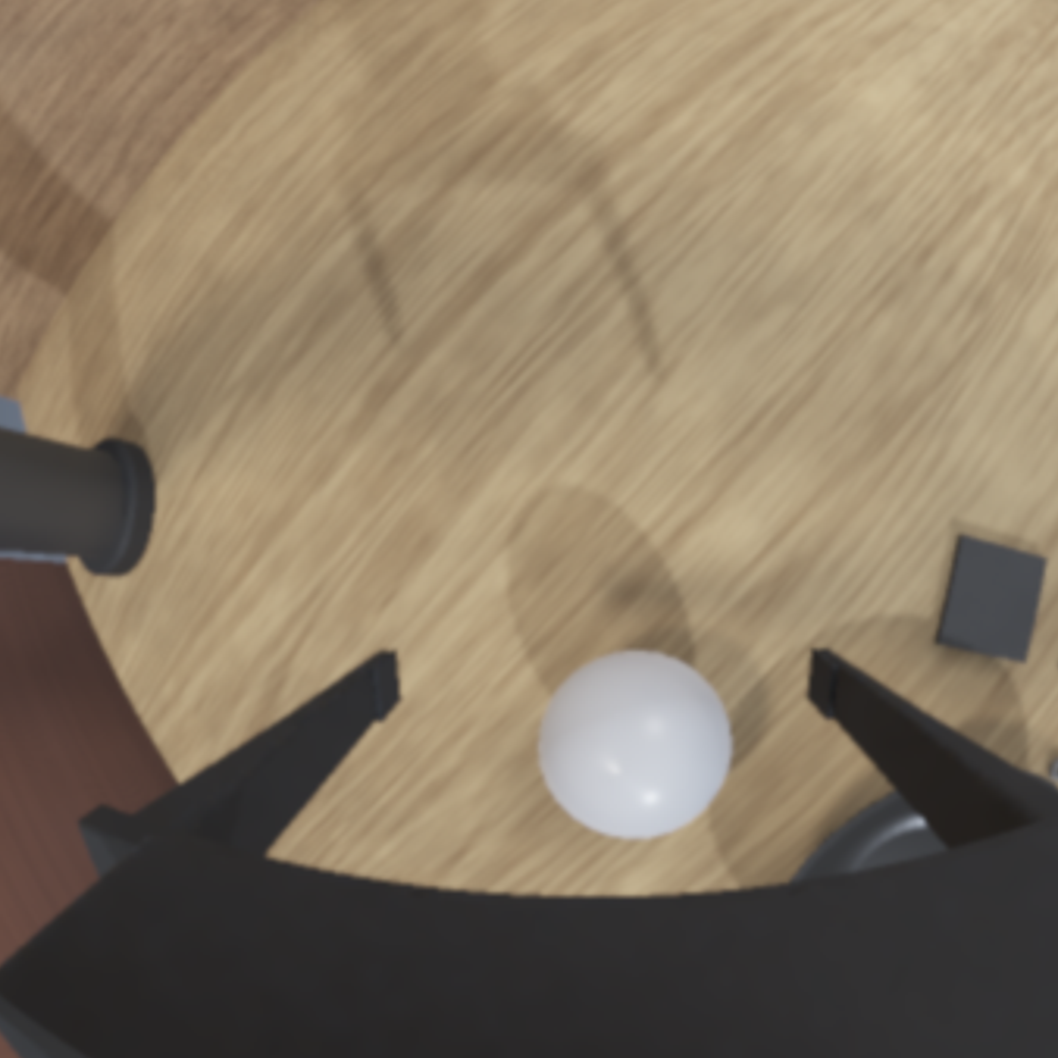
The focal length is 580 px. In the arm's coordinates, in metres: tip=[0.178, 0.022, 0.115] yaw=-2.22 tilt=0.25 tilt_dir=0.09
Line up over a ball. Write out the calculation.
Ball: pixel (633, 743)
Where the gripper would land: (643, 637)
Gap right in the picture ≈ 0.003 m
Gap up in the picture ≈ -0.024 m
Picture right, in the arm's axes = (cos(yaw), sin(yaw)) = (cos(-2.22), sin(-2.22)) = (-0.605, -0.797)
Picture up, in the arm's axes = (-sin(yaw), cos(yaw)) = (0.797, -0.605)
Move = gap right × picture right + gap up × picture up = 0.003 × (-0.605, -0.797) + (-0.024) × (0.797, -0.605) = (-0.021, 0.012) m
Goal = tip + move = (0.178, 0.022) + (-0.021, 0.012) = (0.157, 0.034) m
Distance to move = √((-0.021)² + 0.012²) = 0.024 m
Already lined up (within 0.02 m)? 0.024 ≥ 0.02, so no
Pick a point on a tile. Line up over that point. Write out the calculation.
Tile: pixel (990, 599)
Where the gripper would land: (643, 637)
Gap right in the picture ≈ 0.146 m
Gap up in the picture ≈ 0.010 m
Picture right, in the arm's axes = (cos(yaw), sin(yaw)) = (cos(-2.22), sin(-2.22)) = (-0.605, -0.797)
Picture up, in the arm's axes = (-sin(yaw), cos(yaw)) = (0.797, -0.605)
Move = gap right × picture right + gap up × picture up = 0.146 × (-0.605, -0.797) + 0.010 × (0.797, -0.605) = (-0.080, -0.122) m
Goal = tip + move = (0.178, 0.022) + (-0.080, -0.122) = (0.098, -0.100) m
Distance to move = √((-0.080)² + (-0.122)²) = 0.146 m
Already lined up (within 0.02 m)? 0.146 ≥ 0.02, so no
